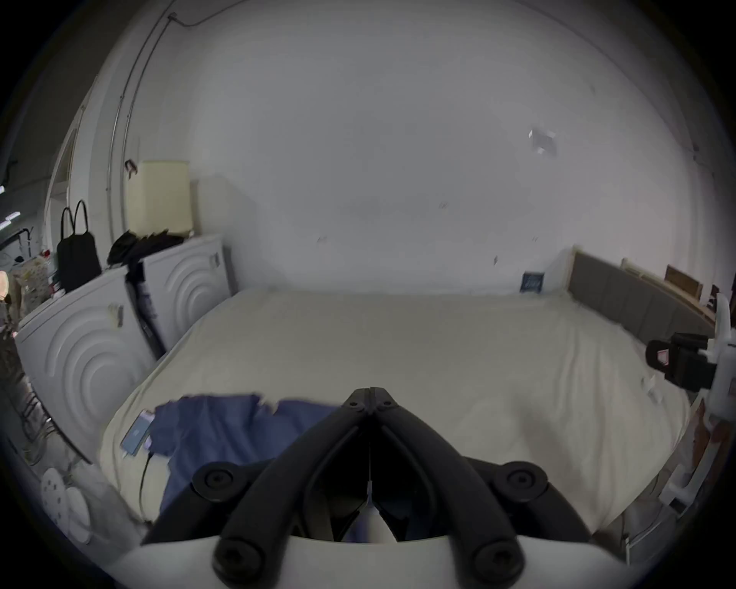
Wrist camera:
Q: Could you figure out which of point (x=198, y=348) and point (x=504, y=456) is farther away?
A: point (x=198, y=348)
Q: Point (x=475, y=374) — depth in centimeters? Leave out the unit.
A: 46.3
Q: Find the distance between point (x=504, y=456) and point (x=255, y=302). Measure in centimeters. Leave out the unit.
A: 96.5
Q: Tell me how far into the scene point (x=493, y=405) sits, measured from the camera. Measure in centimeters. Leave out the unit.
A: 37.6
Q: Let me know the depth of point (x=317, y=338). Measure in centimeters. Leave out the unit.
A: 62.6
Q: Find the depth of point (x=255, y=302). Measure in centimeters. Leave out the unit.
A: 84.9
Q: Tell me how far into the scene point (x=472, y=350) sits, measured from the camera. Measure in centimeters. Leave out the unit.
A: 54.3
